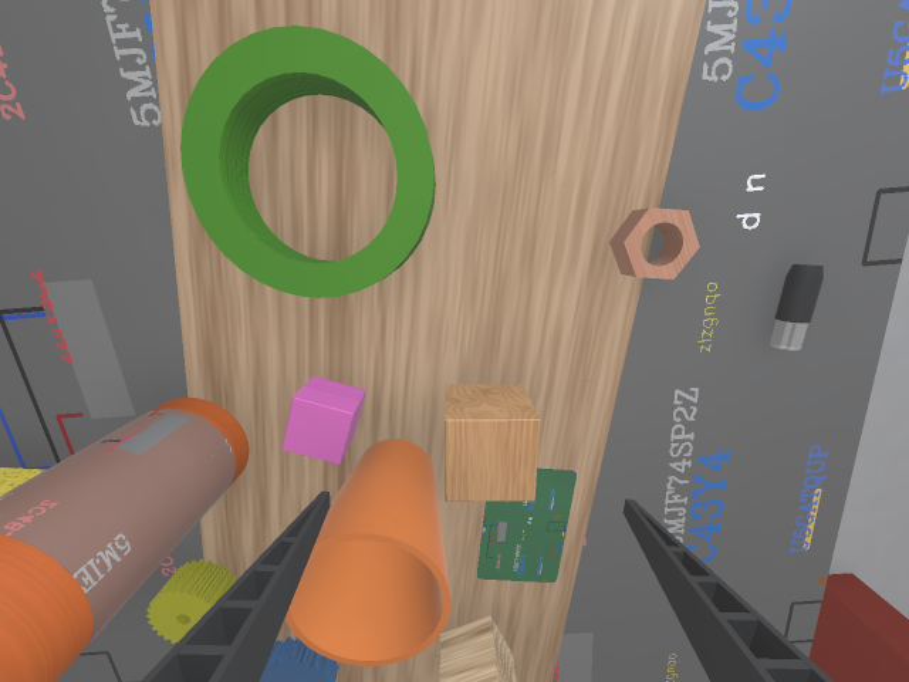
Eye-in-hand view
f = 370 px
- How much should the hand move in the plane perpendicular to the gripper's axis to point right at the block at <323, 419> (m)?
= left: 0.073, then up: 0.002
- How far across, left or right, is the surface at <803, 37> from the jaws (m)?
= right: 0.152
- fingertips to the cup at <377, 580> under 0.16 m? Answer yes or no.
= Yes
